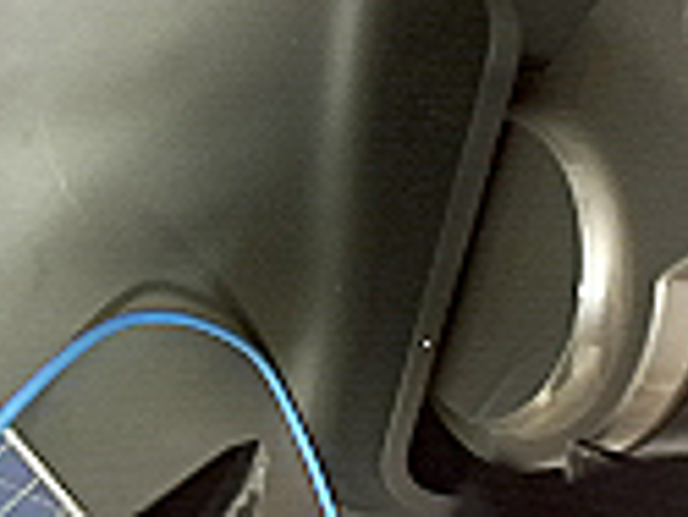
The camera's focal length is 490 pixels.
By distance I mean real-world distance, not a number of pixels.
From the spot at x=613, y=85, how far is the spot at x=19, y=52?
about 6.4 in
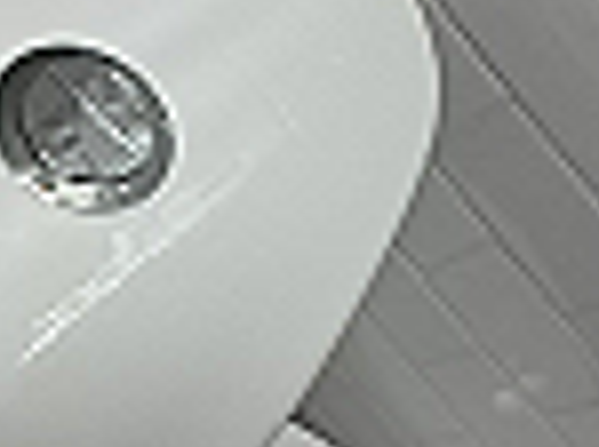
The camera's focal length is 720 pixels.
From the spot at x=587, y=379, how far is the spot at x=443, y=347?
about 4.4 in
